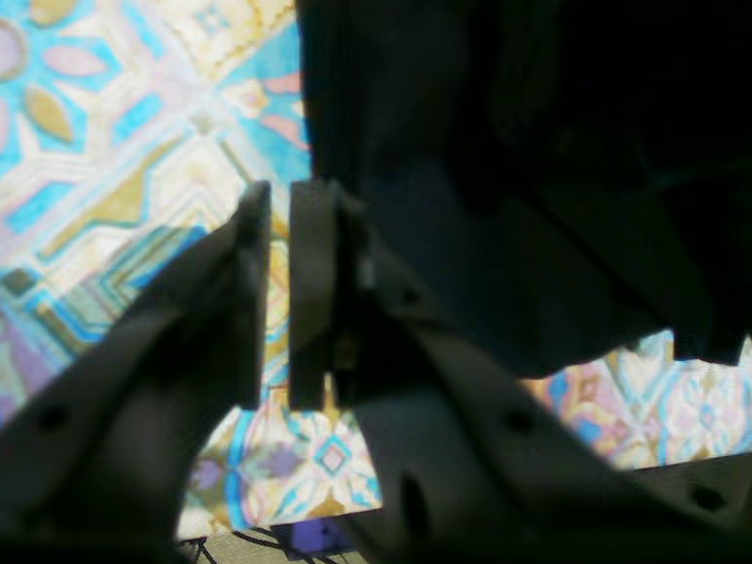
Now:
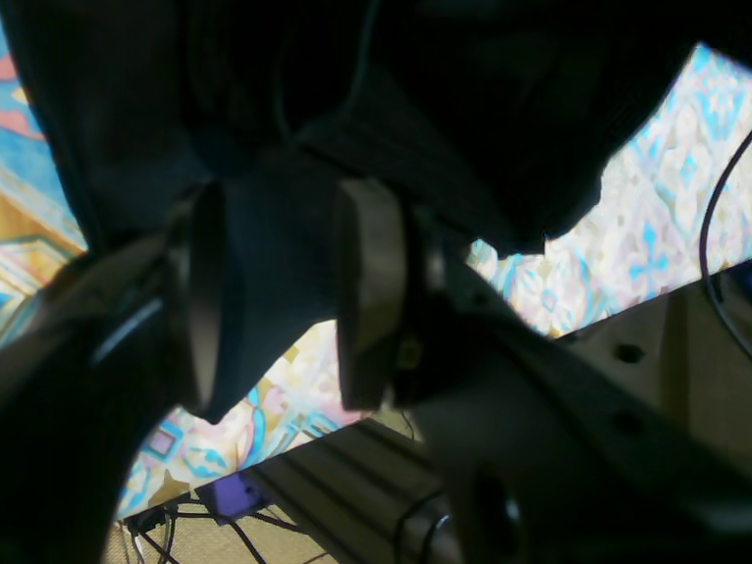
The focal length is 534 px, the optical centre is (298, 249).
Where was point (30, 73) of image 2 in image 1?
[317, 89]
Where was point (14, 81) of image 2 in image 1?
[297, 95]
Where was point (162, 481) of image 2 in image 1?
[327, 499]
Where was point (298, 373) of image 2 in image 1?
hidden
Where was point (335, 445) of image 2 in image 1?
hidden
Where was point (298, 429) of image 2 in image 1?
hidden
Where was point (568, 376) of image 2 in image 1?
on the gripper
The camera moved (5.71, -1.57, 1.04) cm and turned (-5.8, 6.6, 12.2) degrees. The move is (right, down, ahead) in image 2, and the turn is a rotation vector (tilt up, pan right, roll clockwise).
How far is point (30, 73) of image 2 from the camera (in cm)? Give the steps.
Match in image 1: (317, 89)
Lens distortion: small
Without the rotation = (317, 89) rotated by (5.8, -6.6, -12.2) degrees = (214, 33)
Disparity in x = 214 - 30 = 184 px
Pixels from centre = 214 - 298 = -84 px
Depth = (focal length * move right - pixels from centre * move ahead) / disparity = (534 * 5.71 - (-84) * 1.04) / 184 = (3049.14 - (-87.36)) / 184 = 3136.5 / 184 = 17.0 cm
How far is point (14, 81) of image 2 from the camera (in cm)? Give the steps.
Match in image 1: (297, 95)
Lens distortion: small
Without the rotation = (297, 95) rotated by (5.8, -6.6, -12.2) degrees = (194, 43)
Disparity in x = 194 - 14 = 180 px
Pixels from centre = 194 - 298 = -104 px
Depth = (focal length * move right - pixels from centre * move ahead) / disparity = (534 * 5.71 - (-104) * 1.04) / 180 = (3049.14 - (-108.16)) / 180 = 3157.3 / 180 = 17.5 cm
